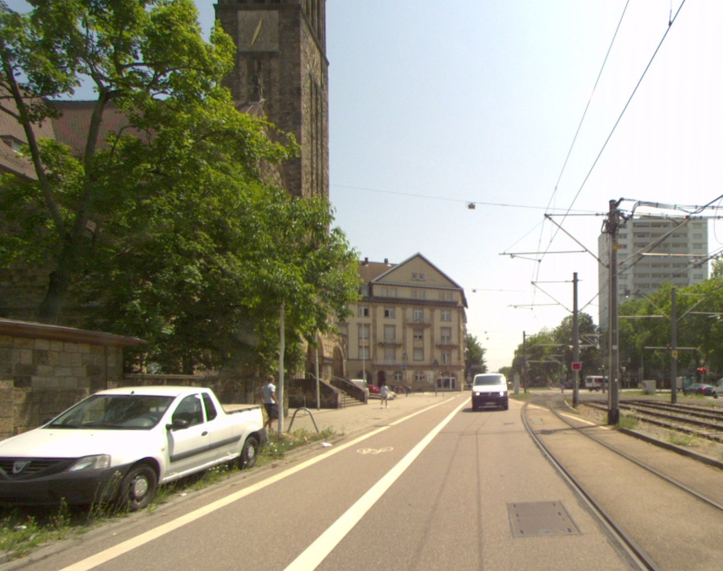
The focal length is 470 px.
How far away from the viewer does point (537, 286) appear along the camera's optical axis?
25.9m

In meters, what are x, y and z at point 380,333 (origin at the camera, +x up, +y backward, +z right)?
(-8.01, -81.30, 3.74)

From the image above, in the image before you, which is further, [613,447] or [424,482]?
[613,447]

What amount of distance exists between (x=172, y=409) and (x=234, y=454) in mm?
1664

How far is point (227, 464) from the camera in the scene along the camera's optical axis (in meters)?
8.45

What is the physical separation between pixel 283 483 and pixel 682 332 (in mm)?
69595

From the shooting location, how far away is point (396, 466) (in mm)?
9147

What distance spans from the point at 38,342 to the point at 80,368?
1226 mm

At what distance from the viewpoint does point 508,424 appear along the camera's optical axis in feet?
50.5

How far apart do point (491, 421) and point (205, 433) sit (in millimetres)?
12430

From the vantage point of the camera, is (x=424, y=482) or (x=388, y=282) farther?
(x=388, y=282)

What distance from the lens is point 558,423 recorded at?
1527cm

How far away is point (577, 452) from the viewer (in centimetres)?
899

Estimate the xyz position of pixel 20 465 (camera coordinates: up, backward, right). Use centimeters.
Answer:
(-211, -623, -373)

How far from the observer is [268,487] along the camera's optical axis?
8069 mm

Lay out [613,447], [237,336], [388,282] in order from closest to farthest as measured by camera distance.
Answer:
[613,447], [237,336], [388,282]

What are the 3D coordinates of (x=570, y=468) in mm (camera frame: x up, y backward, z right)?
(-3179, -7431, 3693)

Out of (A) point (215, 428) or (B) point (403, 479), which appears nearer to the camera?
(B) point (403, 479)

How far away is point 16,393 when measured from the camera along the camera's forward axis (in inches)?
402

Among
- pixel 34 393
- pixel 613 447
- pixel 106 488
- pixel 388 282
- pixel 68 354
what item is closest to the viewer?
pixel 106 488

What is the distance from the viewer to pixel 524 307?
25780 millimetres

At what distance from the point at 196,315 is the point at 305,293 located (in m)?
7.64

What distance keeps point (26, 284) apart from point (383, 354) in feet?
197
